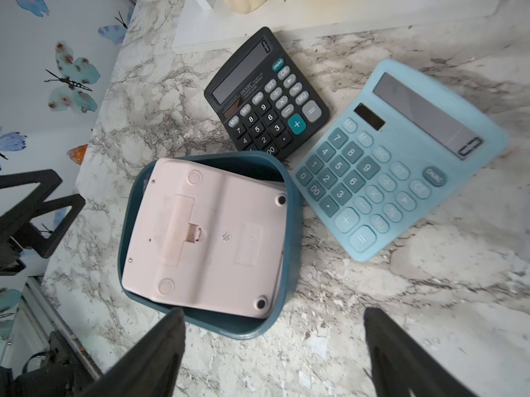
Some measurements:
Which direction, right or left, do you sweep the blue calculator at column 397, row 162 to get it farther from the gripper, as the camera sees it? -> right
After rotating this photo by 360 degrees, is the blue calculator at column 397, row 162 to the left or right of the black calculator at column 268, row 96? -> right
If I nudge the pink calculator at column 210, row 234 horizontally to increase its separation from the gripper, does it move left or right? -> left
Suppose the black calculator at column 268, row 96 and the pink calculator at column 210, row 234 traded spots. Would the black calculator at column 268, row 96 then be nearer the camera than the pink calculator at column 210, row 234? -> yes
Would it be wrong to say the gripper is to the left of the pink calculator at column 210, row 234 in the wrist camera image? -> yes
